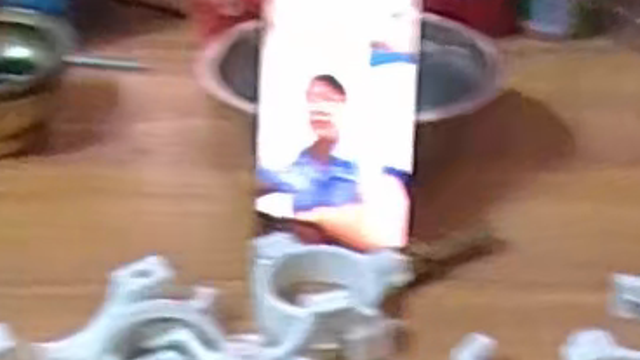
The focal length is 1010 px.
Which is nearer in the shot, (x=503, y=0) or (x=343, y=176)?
(x=343, y=176)

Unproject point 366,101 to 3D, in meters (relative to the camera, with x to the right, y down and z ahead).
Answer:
(0.022, -0.038, 0.489)

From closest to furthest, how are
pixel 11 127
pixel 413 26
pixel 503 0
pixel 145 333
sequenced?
pixel 145 333 < pixel 413 26 < pixel 11 127 < pixel 503 0

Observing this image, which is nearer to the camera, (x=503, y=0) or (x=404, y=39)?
(x=404, y=39)

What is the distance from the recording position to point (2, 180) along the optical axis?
615mm

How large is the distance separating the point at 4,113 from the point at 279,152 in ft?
0.699

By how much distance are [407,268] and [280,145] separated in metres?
0.089

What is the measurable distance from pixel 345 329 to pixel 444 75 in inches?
8.54

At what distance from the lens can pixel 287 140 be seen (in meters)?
0.496

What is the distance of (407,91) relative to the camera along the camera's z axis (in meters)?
0.488

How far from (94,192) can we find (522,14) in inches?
13.29

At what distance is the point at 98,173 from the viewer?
2.166 feet

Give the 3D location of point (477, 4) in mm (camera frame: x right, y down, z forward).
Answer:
(115, -128, 741)

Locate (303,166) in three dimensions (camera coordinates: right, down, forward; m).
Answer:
(-0.008, -0.007, 0.495)

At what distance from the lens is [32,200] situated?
24.23 inches

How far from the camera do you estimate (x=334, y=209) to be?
495mm

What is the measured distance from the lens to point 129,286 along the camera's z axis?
0.433 meters

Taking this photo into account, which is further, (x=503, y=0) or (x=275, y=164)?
(x=503, y=0)

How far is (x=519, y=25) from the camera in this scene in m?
0.753

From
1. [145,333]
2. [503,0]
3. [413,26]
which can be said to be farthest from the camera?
[503,0]

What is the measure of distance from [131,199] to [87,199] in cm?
3.0

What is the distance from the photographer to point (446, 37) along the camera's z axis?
59.6 cm
